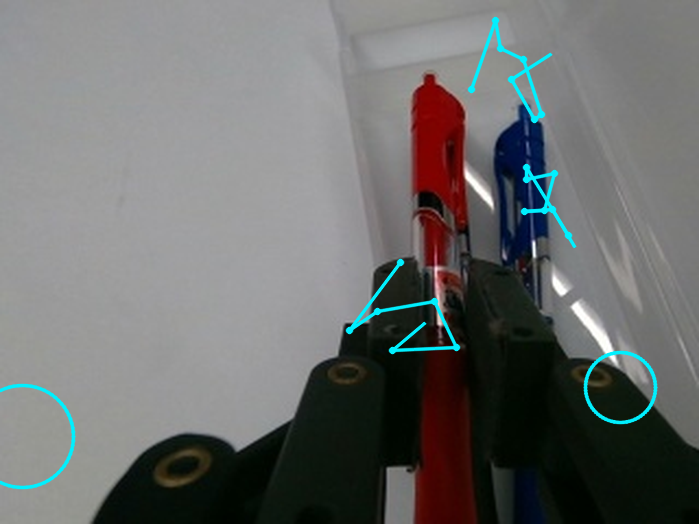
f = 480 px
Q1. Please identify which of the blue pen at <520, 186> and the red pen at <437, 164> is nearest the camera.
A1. red pen

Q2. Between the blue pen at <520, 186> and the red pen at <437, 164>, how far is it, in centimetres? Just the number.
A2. 5.0

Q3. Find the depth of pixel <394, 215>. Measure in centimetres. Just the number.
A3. 15.7

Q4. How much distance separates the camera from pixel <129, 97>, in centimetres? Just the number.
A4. 19.5

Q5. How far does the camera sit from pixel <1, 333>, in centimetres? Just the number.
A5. 16.3

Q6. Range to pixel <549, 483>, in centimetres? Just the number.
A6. 6.6

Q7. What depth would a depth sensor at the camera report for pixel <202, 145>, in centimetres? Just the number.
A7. 18.1

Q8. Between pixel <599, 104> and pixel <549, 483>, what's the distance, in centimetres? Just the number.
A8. 14.3

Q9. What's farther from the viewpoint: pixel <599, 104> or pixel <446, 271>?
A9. pixel <599, 104>

